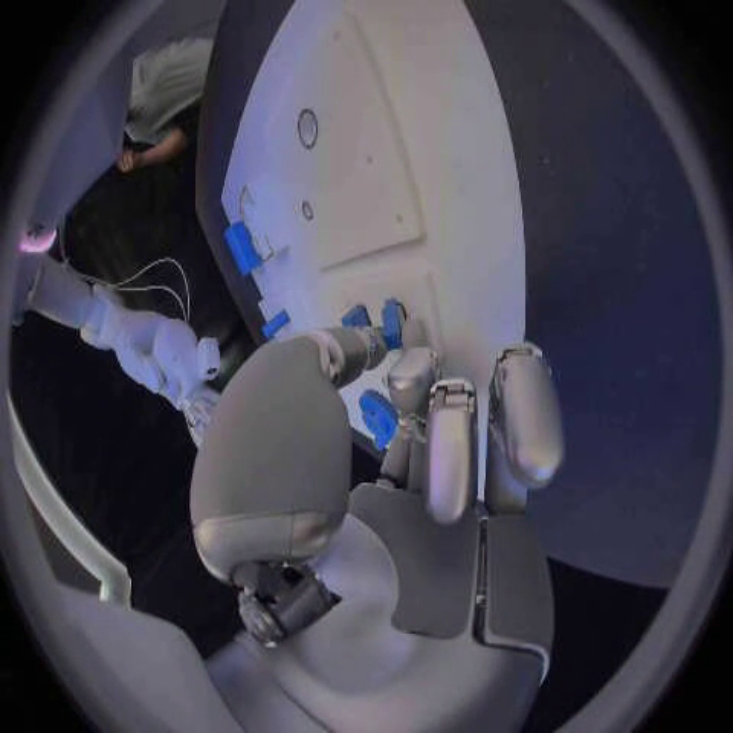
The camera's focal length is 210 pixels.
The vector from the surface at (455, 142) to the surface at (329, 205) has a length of 0.089 m.
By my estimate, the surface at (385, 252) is 0.128 m from the camera.
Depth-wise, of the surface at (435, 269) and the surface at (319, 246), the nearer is the surface at (435, 269).
